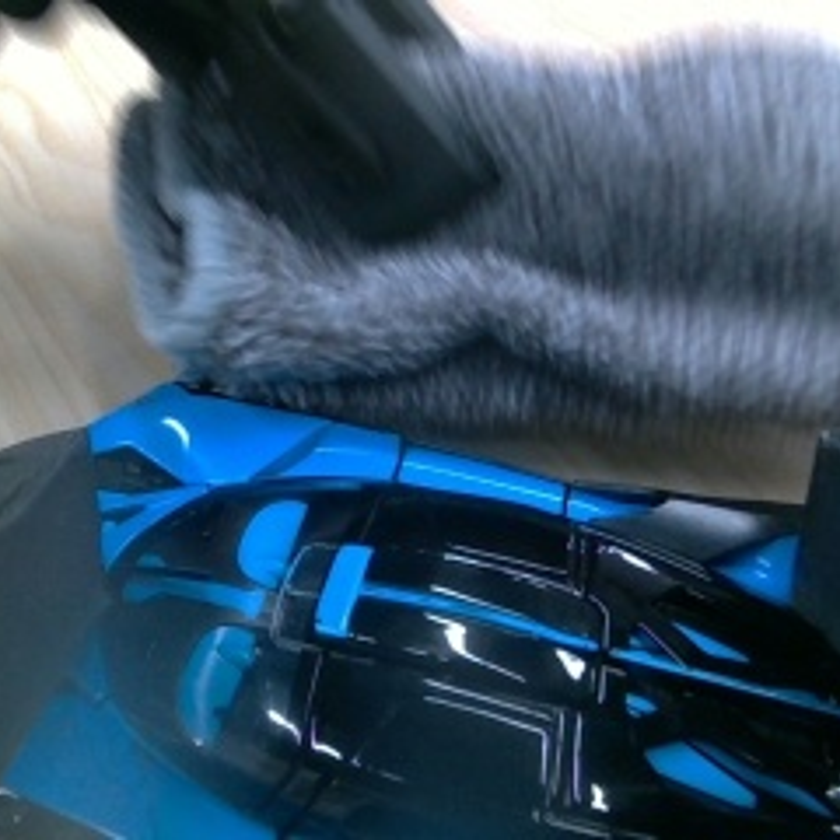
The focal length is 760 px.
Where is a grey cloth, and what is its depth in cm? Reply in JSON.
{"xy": [750, 246], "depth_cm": 10.9}
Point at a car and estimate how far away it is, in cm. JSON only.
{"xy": [428, 642], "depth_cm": 8.1}
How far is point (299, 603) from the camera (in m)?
0.088
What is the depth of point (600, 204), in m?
0.112
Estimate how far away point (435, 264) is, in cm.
11.5
